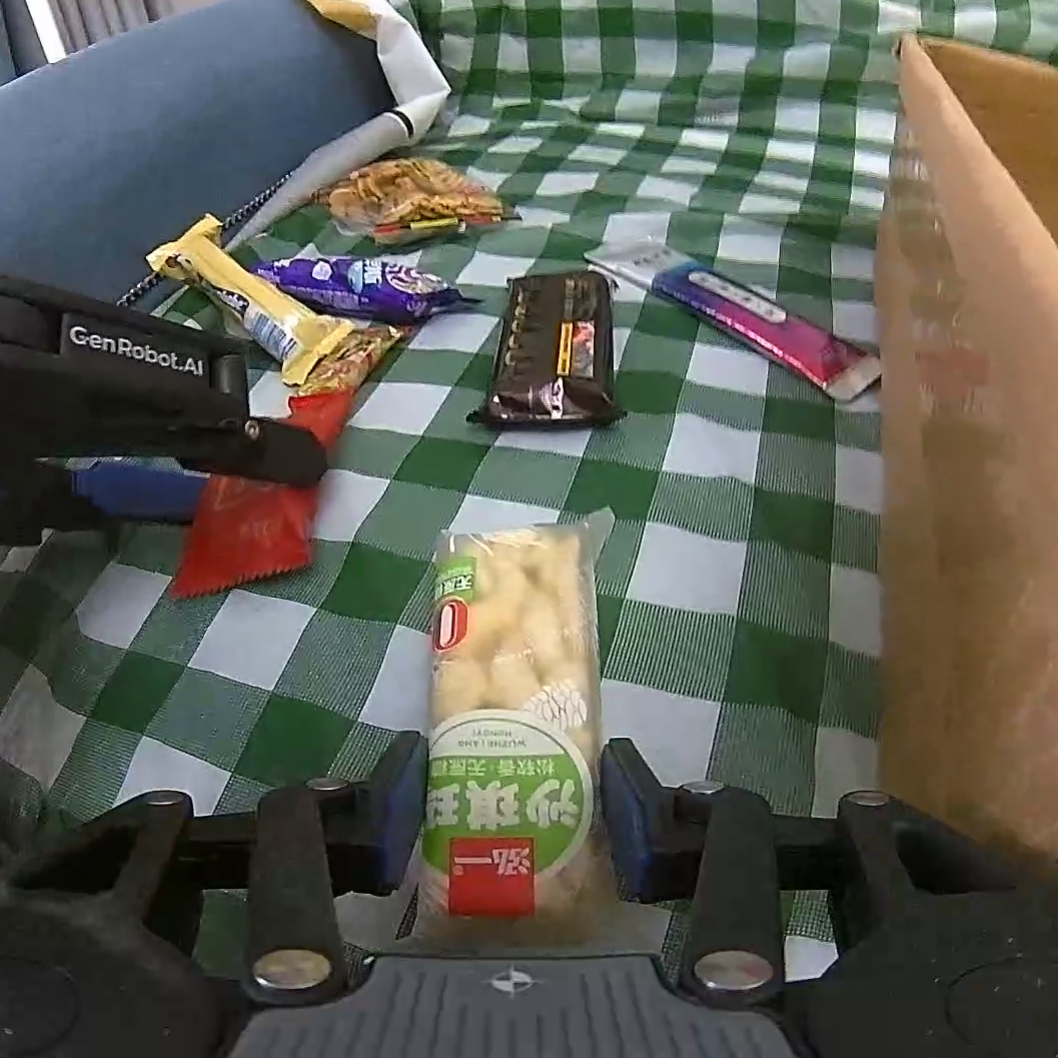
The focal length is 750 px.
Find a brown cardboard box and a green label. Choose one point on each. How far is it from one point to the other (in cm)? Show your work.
Brown cardboard box: at (1012, 425), depth ≈ 11.2 cm
Green label: at (507, 791), depth ≈ 12.1 cm
Gap across the image ≈ 11.1 cm
Depth gap = 12.1 − 11.2 = 0.9 cm
Straight-line distance = √(gap across the image² + depth gap²) = √(11.1² + 0.9²) = 11.1 cm
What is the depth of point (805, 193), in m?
0.39
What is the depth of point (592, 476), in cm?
25.8
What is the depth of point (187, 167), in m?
0.34
